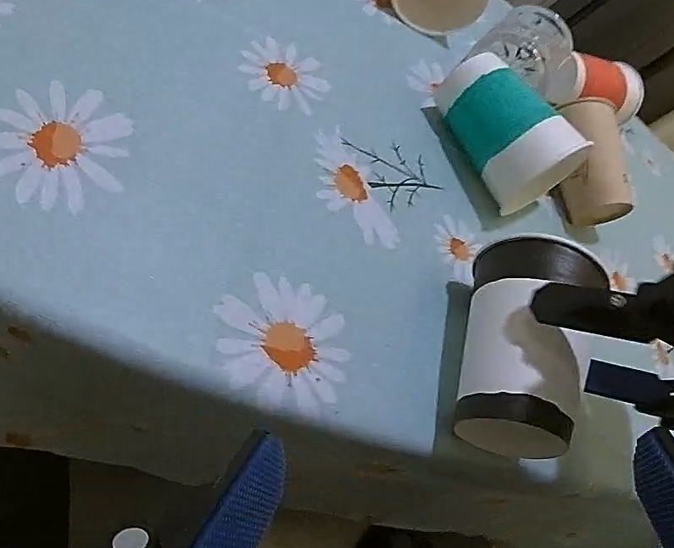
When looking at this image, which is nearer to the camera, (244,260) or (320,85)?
(244,260)

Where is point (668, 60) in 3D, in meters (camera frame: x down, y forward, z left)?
(-0.557, 1.039, -0.793)

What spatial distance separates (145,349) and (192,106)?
0.12 m

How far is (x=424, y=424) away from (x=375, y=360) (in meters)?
0.04

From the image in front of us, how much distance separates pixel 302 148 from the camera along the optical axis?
26.4 centimetres

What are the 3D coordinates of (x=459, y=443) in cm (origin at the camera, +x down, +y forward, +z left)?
(8.1, 23.5, -5.6)

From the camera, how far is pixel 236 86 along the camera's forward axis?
258 mm

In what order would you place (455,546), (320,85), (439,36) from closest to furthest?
(320,85), (439,36), (455,546)

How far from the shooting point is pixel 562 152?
0.28 meters

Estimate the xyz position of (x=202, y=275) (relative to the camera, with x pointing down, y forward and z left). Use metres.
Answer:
(0.000, 0.208, 0.055)

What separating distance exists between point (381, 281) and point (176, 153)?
0.375 feet

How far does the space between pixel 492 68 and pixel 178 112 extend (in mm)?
191

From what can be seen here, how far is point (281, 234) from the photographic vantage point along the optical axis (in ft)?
0.77

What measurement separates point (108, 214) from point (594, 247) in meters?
0.35

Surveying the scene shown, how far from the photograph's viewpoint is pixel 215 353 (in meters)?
0.20

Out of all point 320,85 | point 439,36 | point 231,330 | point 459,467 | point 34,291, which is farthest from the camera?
point 439,36

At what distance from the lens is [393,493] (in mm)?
300

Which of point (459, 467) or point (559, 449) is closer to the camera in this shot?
point (559, 449)

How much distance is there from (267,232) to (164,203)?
4.9 centimetres

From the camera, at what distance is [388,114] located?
311mm

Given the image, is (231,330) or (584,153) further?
(584,153)

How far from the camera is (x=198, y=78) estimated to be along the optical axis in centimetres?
24.7

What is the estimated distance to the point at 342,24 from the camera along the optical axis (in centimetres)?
32.8
